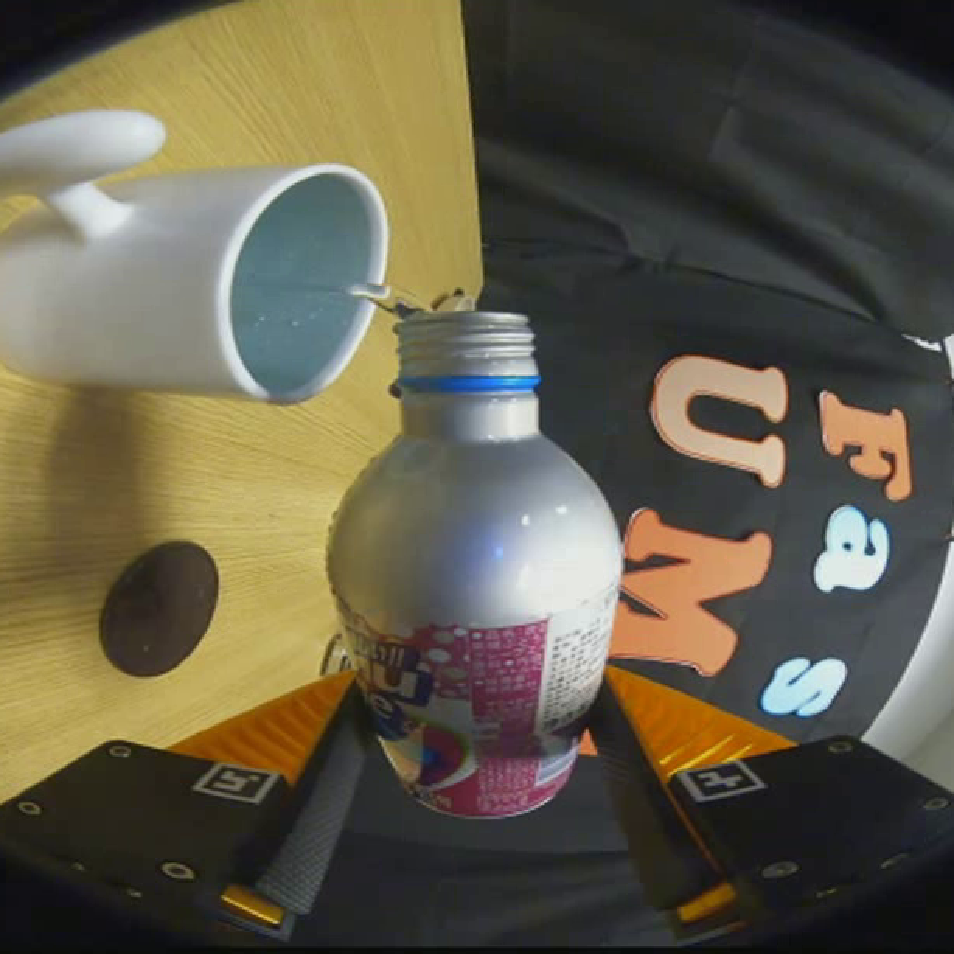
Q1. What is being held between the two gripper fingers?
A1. A silver bottle with a pink label

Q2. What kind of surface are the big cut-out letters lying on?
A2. Black fabric

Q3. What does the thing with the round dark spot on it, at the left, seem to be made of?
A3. Light-coloured wood

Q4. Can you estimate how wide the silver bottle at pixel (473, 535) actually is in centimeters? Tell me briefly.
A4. The silver bottle at pixel (473, 535) is approximately 6.1 cm in width.

